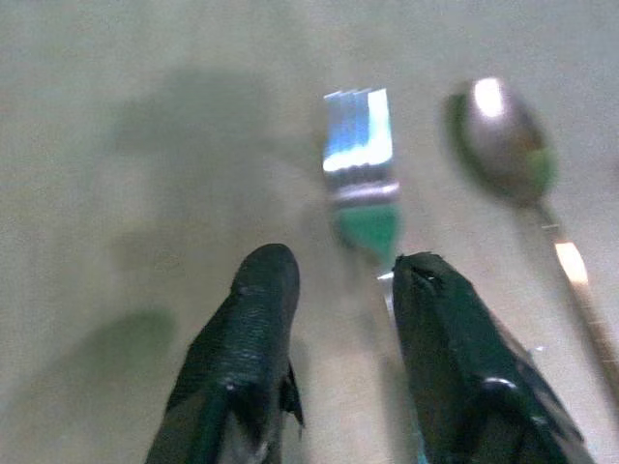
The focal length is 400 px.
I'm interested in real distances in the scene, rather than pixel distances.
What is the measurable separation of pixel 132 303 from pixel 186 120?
87mm

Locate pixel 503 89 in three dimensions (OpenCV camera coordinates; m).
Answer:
(0.102, -0.076, 0.210)

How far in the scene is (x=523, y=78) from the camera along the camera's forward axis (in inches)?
8.47

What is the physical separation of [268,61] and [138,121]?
71mm

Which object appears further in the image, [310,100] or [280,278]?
[310,100]

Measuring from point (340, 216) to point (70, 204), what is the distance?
11.3 centimetres

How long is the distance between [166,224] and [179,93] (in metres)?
0.069

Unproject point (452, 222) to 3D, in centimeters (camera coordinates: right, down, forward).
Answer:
(6.1, -0.3, 17.4)

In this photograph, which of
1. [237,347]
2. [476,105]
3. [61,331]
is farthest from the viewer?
[476,105]

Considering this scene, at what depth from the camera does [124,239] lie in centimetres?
16.0

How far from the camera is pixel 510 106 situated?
0.205 meters

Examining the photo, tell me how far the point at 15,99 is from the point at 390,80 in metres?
0.178

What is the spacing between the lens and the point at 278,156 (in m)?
0.180

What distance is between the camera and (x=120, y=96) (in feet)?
0.610

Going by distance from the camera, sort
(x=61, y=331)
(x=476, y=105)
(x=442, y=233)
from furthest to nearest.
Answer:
(x=476, y=105)
(x=442, y=233)
(x=61, y=331)

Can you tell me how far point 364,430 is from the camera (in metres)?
0.138

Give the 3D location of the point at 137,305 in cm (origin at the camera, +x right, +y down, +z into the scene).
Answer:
(-6.7, 2.9, 15.0)

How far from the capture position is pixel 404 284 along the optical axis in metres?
0.089

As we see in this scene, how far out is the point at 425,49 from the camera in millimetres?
217

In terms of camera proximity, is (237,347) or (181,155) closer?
(237,347)

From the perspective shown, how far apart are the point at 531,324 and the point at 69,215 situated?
0.192 metres

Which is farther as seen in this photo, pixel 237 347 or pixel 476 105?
pixel 476 105

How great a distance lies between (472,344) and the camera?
63 mm
